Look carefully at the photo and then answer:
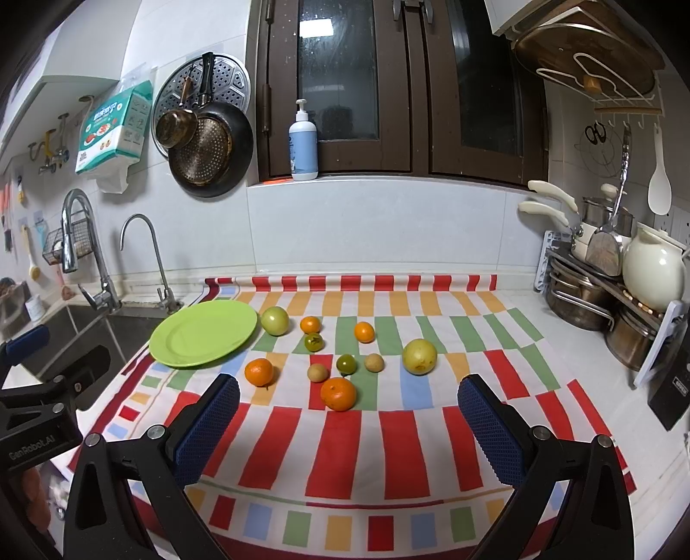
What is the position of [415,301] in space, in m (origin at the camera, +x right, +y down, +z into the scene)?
(0.140, 0.011, 0.551)

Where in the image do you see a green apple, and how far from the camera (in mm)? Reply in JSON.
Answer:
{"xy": [274, 320], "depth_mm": 430}

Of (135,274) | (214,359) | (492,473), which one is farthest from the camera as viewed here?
(135,274)

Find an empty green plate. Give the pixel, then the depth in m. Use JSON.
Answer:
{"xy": [202, 333], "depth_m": 0.446}

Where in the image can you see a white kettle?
(653, 269)

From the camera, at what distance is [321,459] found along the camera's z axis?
239 mm

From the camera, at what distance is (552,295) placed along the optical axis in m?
0.48

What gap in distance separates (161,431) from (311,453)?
224 millimetres

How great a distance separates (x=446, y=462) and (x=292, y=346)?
290mm

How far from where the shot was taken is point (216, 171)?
46.8cm

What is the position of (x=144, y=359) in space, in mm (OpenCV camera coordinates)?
(-366, 113, 364)

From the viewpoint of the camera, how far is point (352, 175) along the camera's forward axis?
1.831 feet

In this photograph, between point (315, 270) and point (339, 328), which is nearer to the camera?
point (339, 328)

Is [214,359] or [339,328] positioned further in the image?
[339,328]

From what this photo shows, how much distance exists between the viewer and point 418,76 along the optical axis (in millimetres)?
449

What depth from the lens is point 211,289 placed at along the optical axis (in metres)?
0.62

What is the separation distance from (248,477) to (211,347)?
0.26 metres

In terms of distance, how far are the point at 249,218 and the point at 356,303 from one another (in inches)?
12.24

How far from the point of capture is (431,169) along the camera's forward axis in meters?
0.56

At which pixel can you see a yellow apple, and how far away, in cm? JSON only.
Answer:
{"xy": [419, 356], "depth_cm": 33.6}

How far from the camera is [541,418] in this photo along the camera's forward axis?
0.25 m
